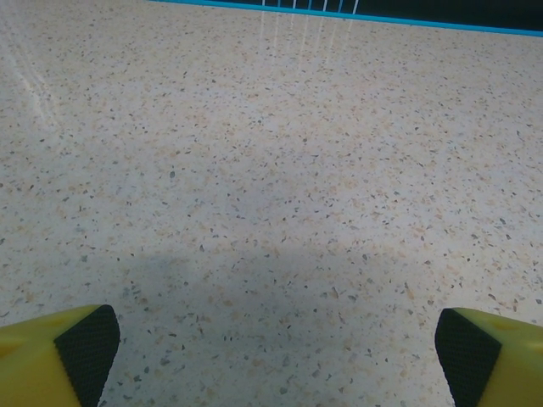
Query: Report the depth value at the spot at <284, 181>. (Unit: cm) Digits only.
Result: 21.2
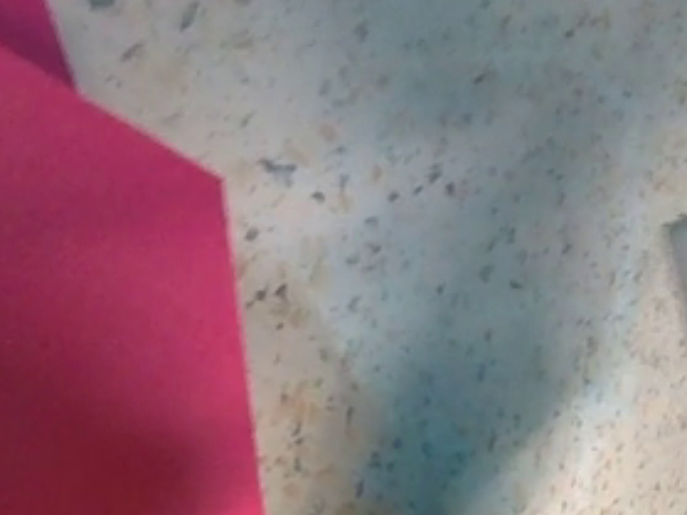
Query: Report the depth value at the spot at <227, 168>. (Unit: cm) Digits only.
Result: 11.7
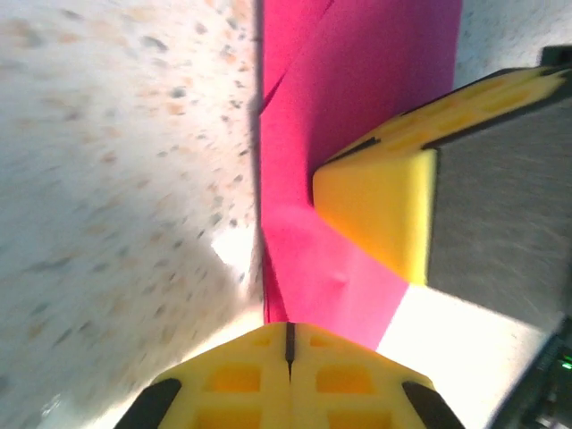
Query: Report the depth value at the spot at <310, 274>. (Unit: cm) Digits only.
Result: 11.4
